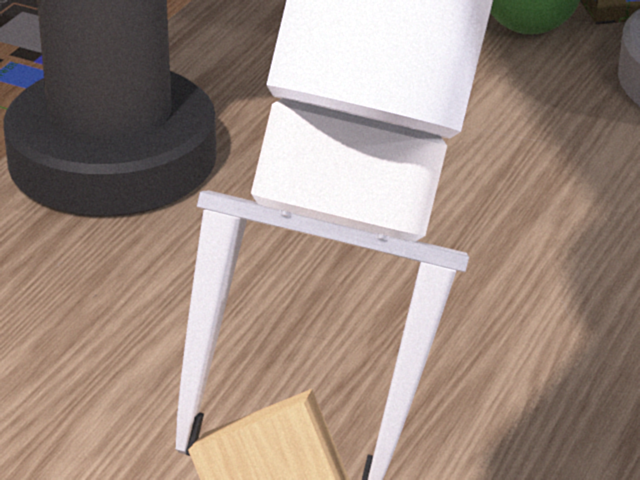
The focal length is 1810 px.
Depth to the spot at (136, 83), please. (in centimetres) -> 99.7 cm
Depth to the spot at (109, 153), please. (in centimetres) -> 100.3 cm
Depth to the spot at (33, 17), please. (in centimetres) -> 283.6 cm
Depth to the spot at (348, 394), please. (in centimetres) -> 89.0 cm
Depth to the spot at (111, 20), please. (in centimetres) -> 96.8 cm
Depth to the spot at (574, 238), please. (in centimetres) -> 100.1 cm
